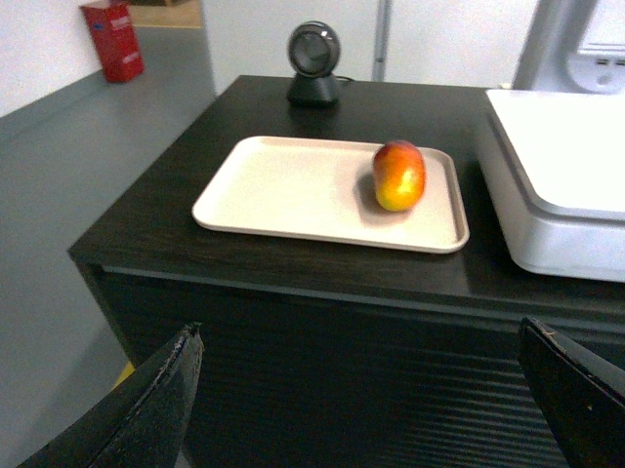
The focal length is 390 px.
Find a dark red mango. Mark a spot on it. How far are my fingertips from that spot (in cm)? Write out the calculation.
Where the fingertips would meet: at (355, 331), depth ≈ 10.0 cm
Dark red mango: at (399, 175), depth ≈ 43.1 cm
Ahead = object depth - fingertip depth = 43.1 - 10.0 = 33.1 cm
Right of the fingertips ≈ 7.7 cm
Down from the fingertips ≈ -9.7 cm
Straight-line distance = √(ahead² + right² + down²) = √(33.1² + 7.7² + (-9.7)²) = 35.3 cm
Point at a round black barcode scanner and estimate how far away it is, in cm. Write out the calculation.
Location: (312, 60)
Opposite edges: (290, 63), (337, 63)
Span in pixels = 337 - 290 = 47 px
Real span ≈ 8.3 cm
Distance = focal length × real span / span in pixels = 390 × 8.3 / 47 = 68.9 cm
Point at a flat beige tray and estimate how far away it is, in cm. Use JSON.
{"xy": [294, 190], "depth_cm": 49.4}
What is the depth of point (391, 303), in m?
0.39
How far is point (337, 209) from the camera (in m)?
0.46
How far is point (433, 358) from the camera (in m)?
0.41
